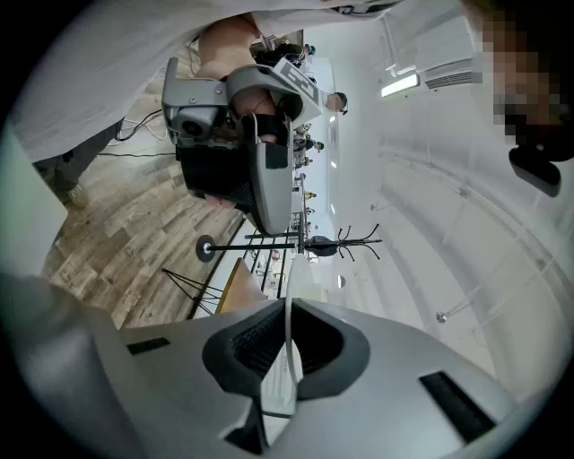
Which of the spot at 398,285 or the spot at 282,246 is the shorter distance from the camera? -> spot at 282,246
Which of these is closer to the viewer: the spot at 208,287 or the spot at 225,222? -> spot at 208,287
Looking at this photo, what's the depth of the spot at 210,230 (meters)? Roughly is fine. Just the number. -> 1.7
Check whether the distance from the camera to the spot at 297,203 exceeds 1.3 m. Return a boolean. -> true
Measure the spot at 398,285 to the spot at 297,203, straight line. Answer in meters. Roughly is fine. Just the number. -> 4.1
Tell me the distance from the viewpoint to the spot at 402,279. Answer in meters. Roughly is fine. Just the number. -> 3.4
